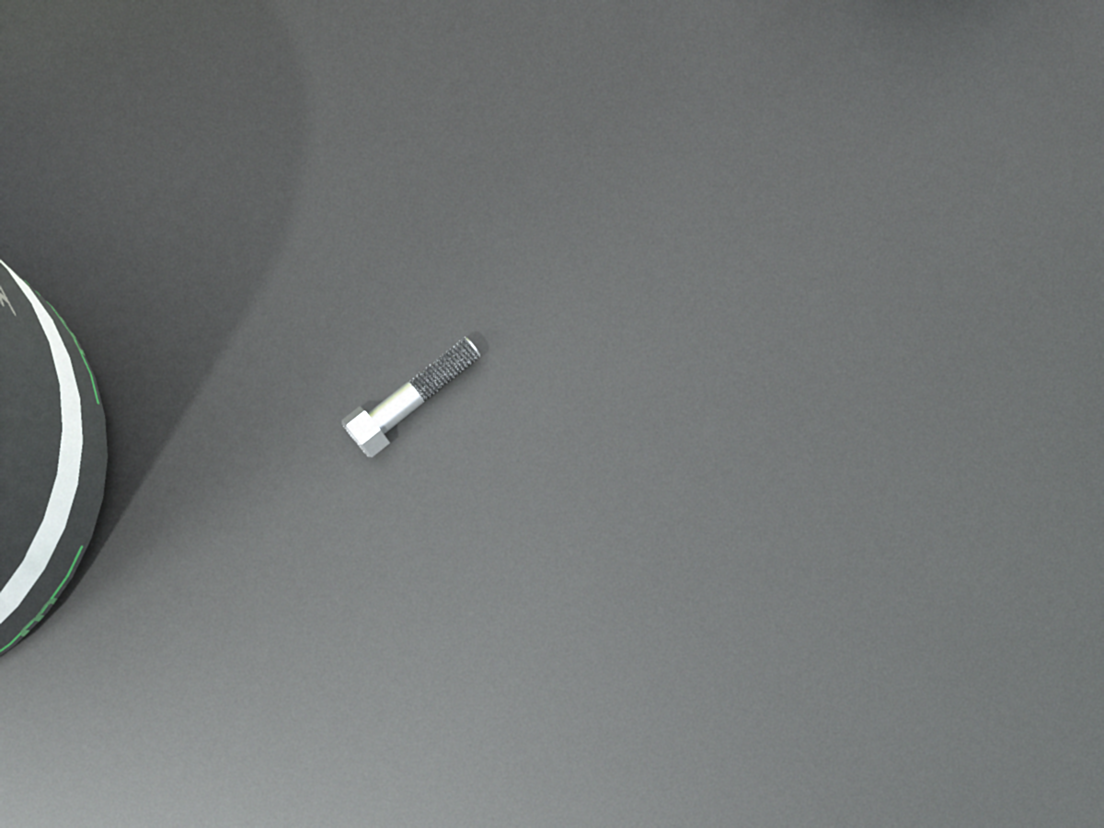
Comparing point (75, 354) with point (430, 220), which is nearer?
point (75, 354)

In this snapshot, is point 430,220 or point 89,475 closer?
point 89,475

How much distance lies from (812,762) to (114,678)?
126mm

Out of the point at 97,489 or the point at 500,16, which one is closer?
the point at 97,489

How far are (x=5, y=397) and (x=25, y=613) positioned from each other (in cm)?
5.3

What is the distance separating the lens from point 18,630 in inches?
10.66

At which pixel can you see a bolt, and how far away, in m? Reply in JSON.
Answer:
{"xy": [407, 398], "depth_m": 0.284}

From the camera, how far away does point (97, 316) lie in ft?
0.962

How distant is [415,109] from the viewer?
30.2 centimetres

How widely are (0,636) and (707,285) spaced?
14.2cm

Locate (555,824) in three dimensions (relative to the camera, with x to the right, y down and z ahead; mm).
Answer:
(1, 73, 274)

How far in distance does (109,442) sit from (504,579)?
0.255 feet

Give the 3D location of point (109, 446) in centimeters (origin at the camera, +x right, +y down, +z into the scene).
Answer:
(-8.2, 0.6, 28.8)

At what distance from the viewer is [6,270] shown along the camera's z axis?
0.260 m

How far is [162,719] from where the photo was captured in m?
0.278

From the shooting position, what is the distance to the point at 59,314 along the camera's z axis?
293 mm

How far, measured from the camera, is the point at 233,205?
0.298m

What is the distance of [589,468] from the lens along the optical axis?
287 mm
